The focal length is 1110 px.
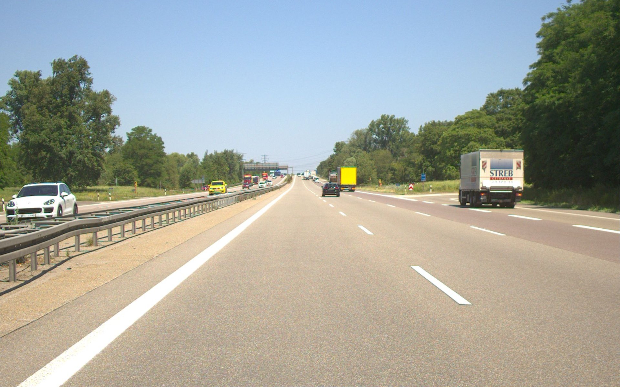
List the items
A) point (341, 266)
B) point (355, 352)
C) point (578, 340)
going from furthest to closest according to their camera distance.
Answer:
point (341, 266) > point (578, 340) > point (355, 352)

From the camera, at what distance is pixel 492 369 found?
29.7 feet

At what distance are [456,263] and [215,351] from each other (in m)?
11.0

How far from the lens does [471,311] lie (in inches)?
511

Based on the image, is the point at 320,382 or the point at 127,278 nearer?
the point at 320,382

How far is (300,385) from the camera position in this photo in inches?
327

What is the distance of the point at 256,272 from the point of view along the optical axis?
18182 mm

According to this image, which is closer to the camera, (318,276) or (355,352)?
(355,352)

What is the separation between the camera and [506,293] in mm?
15034

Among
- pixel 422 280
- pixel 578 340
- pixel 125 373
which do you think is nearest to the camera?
pixel 125 373

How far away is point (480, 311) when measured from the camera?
12.9 m

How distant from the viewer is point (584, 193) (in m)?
74.7

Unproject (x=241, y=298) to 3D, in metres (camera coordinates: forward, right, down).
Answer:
(14.24, -0.86, 1.39)

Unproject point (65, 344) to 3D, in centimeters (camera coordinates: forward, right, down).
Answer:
(1017, -223, 142)

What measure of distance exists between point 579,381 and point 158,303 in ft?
21.9

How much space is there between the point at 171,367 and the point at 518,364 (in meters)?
2.88

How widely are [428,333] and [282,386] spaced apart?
10.6 ft

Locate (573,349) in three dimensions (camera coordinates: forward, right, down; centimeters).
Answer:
(1011, 242, 146)

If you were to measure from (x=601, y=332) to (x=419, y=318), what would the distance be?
2022mm

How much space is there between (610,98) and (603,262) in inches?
2175

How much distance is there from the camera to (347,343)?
10315 mm

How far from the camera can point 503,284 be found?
53.7 feet

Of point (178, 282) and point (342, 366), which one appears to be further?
point (178, 282)
